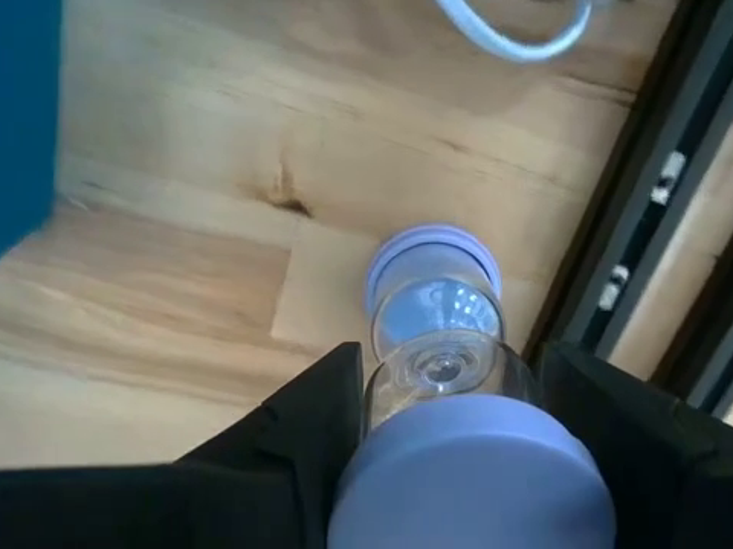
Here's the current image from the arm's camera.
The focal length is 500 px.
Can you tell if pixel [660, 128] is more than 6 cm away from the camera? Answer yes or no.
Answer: Yes.
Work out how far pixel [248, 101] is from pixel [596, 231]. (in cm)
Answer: About 11.7 cm.
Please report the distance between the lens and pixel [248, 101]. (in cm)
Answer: About 14.8 cm.
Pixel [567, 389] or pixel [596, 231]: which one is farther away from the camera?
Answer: Pixel [596, 231].
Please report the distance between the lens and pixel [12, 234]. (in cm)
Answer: About 14.1 cm.
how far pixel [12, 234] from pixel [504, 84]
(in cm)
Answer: About 14.4 cm.
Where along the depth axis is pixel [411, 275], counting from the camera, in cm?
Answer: About 13.9 cm.
